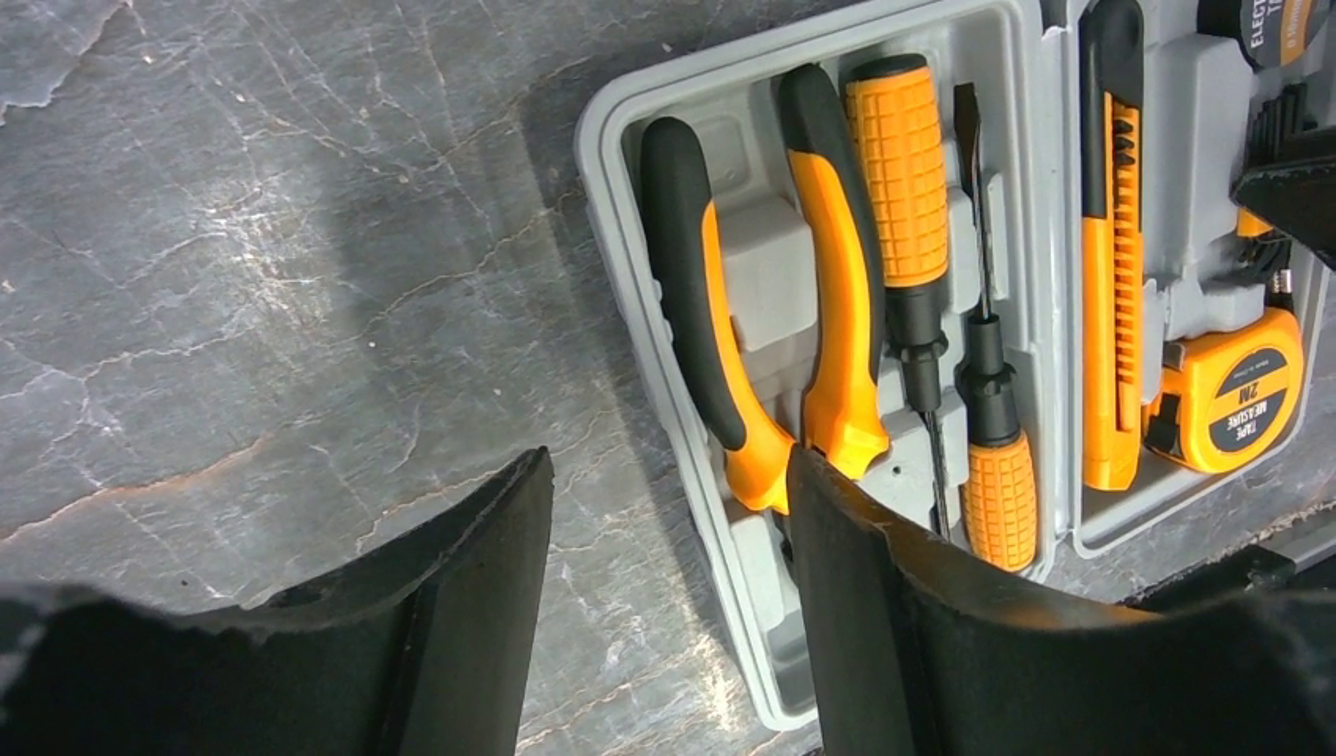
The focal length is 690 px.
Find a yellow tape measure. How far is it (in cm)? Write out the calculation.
Position in the image: (1221, 408)
Opposite edges: (1200, 471), (1246, 328)
Apparent size = sqrt((1246 - 1200)**2 + (471 - 328)**2) = 150 px
True size ~ 5.3 cm
Distance = focal length * true size / apparent size = 690 * 5.3 / 150 = 24.4 cm
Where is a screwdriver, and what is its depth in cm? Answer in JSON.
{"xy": [887, 90], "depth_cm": 15.9}
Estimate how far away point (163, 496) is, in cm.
15.1
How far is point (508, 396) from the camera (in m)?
0.173
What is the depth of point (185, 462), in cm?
15.1
